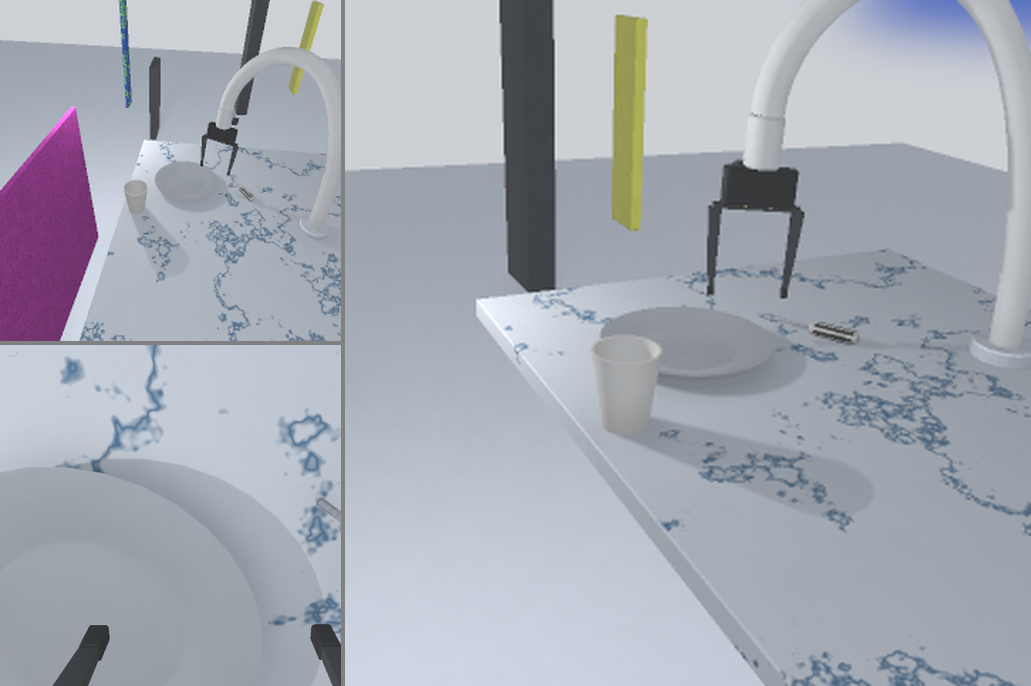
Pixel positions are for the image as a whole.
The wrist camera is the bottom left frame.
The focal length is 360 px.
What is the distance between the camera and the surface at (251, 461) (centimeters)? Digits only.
19.9
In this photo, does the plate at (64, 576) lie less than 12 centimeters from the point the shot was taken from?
No
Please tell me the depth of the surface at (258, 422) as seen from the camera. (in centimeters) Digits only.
19.1
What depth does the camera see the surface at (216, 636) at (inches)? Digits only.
9.0
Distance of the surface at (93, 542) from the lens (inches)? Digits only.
8.8
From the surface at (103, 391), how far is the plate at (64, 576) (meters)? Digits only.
0.117
